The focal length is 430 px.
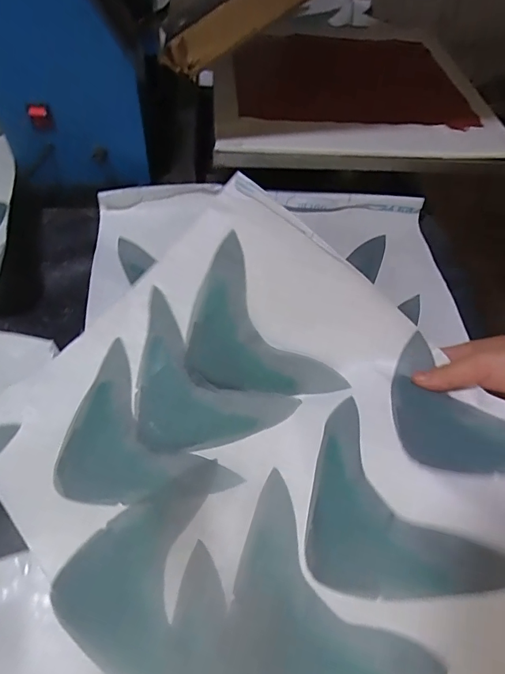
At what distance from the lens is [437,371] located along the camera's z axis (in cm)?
37.8

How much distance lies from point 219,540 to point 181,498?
0.155 feet

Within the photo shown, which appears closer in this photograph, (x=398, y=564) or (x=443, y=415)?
(x=398, y=564)

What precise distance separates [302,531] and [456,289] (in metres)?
1.137

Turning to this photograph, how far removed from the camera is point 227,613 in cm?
32.7

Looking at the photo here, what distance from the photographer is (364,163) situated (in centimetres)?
52.0

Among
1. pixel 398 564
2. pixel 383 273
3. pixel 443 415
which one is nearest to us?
pixel 398 564

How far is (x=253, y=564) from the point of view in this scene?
345 mm

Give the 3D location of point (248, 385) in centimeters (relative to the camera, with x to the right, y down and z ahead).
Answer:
(-0.4, 4.7, 41.8)

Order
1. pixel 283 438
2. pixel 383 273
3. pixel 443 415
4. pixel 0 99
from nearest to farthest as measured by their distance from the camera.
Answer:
pixel 443 415 < pixel 283 438 < pixel 0 99 < pixel 383 273

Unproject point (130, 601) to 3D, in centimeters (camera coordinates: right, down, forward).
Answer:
(-9.3, 20.1, 32.7)

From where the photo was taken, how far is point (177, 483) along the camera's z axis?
14.84 inches

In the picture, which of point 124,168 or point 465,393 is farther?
point 124,168

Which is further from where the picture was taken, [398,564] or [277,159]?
[277,159]

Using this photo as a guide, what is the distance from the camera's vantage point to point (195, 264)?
1.378 ft

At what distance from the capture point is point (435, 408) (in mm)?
352

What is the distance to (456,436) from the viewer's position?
1.078 ft

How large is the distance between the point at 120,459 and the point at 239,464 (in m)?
0.107

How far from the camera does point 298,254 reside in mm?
386

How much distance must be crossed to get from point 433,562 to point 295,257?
257mm

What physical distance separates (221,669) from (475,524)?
0.671ft

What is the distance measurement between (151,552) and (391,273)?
52.8 centimetres

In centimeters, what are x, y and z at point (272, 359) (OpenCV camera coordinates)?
(1.9, 2.2, 41.6)
